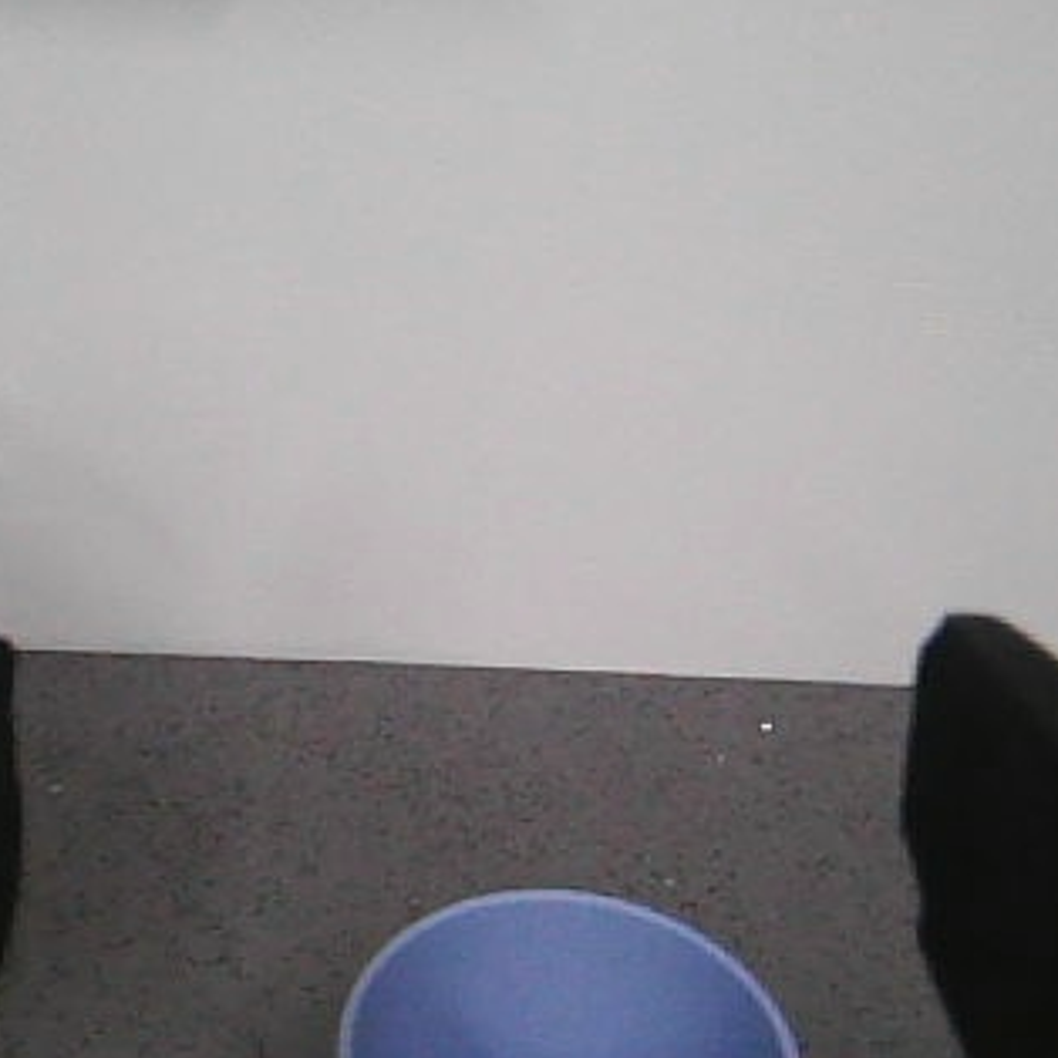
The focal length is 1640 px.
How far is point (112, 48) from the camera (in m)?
0.52
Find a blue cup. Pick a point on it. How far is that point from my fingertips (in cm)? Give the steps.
Where the fingertips would meet: at (484, 748), depth ≈ 11.7 cm
Blue cup: at (567, 1029), depth ≈ 33.4 cm
Forward = object depth − fingertip depth = 33.4 − 11.7 = 21.7 cm
Right of the fingertips ≈ 1.8 cm
Down from the fingertips ≈ 11.5 cm
Straight-line distance = √(forward² + right² + down²) = √(21.7² + 1.8² + 11.5²) = 24.6 cm
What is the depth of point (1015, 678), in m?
0.10
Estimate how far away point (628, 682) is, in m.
0.59
